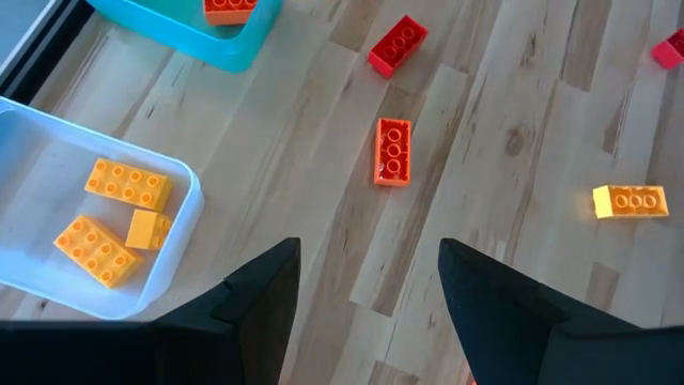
**Is the small yellow block at (621, 201) less or more of a hazard to an arm working on the right side of the view than to one on the left?**
more

**To look directly at the small yellow block at (621, 201), should a person facing the camera head-on turn right or left?**
left

